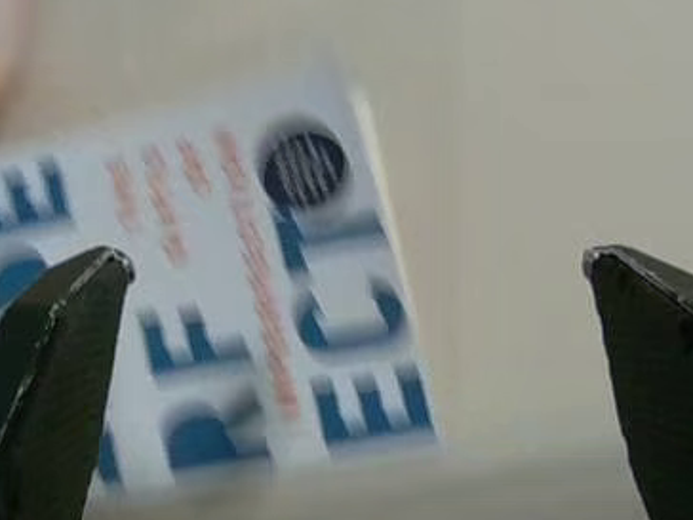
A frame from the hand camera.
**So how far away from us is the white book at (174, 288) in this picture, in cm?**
Estimated at 29.9 cm.

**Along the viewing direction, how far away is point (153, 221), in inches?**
Roughly 11.7 in from the viewpoint.

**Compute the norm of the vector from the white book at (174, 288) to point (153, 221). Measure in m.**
Just about 0.027 m.

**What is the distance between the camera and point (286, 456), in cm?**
Roughly 30.1 cm from the viewpoint.

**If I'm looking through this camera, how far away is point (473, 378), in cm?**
Maybe 30.5 cm.

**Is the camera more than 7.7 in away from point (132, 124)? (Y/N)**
Y

